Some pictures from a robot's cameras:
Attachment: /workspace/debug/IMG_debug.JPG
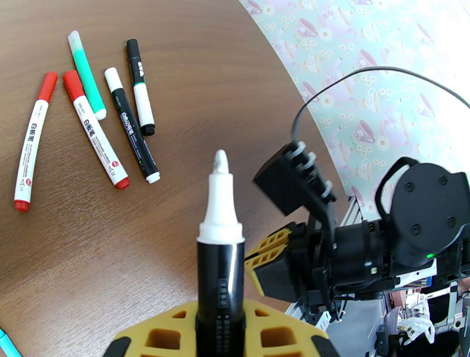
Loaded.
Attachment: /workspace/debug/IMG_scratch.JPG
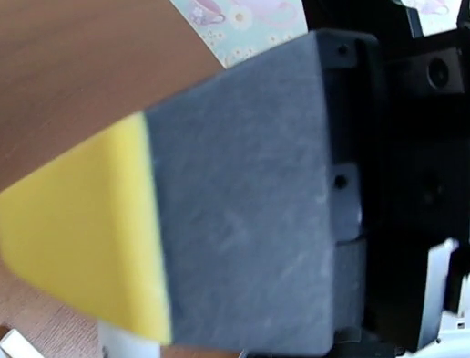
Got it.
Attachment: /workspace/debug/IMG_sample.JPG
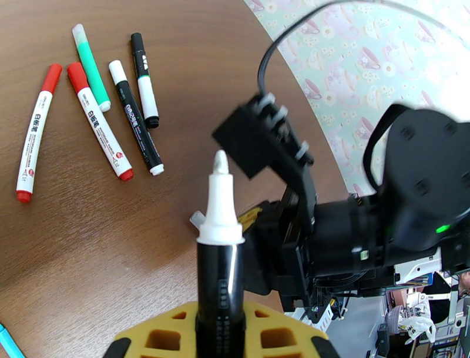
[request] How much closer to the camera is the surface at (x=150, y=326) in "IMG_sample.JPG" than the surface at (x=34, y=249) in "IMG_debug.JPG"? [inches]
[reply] 3.5
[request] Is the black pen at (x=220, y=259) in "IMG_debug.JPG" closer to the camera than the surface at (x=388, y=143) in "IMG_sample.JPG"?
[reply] Yes.
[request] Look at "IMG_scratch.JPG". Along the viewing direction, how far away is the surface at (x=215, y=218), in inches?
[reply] 2.2
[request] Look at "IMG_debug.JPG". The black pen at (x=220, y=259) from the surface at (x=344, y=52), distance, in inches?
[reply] 26.4
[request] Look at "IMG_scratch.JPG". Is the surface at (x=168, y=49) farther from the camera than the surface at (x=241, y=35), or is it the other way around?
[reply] surface at (x=241, y=35)
